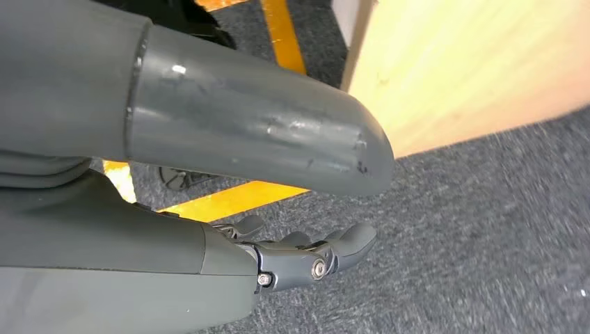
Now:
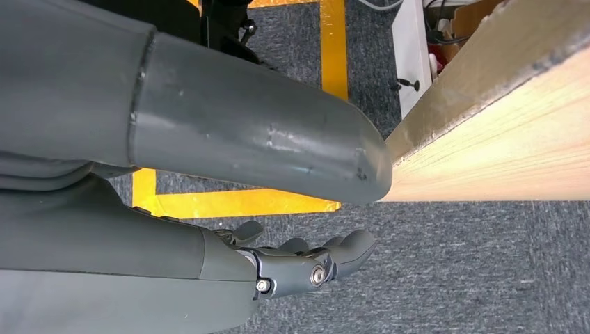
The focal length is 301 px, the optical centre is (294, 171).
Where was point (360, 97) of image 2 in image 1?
[319, 75]
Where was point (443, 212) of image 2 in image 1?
[421, 162]
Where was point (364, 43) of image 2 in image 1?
[310, 26]
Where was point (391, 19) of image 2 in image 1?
[330, 0]
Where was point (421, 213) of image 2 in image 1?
[402, 168]
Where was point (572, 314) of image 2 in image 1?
[555, 224]
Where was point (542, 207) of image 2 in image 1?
[505, 136]
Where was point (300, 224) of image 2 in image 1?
[292, 207]
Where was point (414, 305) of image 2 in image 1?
[417, 256]
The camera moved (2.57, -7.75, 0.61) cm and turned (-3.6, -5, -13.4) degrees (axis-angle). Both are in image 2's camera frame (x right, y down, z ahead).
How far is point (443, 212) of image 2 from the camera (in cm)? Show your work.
Match in image 1: (421, 162)
Lens distortion: small
Corrected for the turn = (421, 162) rotated by (3.6, 5, 13.4) degrees = (454, 177)
Disparity in y = 177 - 212 = -35 px
Pixels from centre = 177 - 171 = 6 px
Depth = (focal length * move down - pixels from centre * move ahead) / disparity = (301 * (-7.75) - 6 * 0.61) / (-35) = (-2332.75 - 3.66) / (-35) = -2336.41 / (-35) = 66.8 cm
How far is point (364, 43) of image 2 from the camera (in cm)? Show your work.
Match in image 1: (310, 26)
Lens distortion: small
Corrected for the turn = (310, 26) rotated by (3.6, 5, 13.4) degrees = (374, 11)
Disparity in y = 11 - 43 = -32 px
Pixels from centre = 11 - 171 = -160 px
Depth = (focal length * move down - pixels from centre * move ahead) / disparity = (301 * (-7.75) - (-160) * 0.61) / (-32) = (-2332.75 - (-97.6)) / (-32) = -2235.15 / (-32) = 69.8 cm
